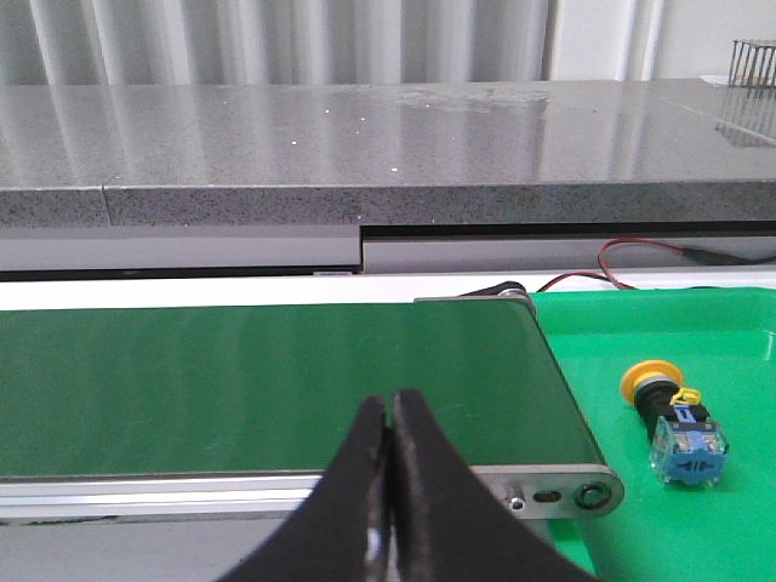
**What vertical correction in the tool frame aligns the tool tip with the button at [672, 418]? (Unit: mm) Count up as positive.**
-125

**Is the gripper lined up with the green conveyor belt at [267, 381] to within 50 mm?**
no

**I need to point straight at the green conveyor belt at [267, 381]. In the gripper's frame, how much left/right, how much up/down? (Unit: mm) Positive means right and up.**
-67, -94

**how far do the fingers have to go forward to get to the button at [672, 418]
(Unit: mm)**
197

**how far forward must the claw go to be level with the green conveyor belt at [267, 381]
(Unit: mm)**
182

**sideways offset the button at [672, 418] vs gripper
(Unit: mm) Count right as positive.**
160

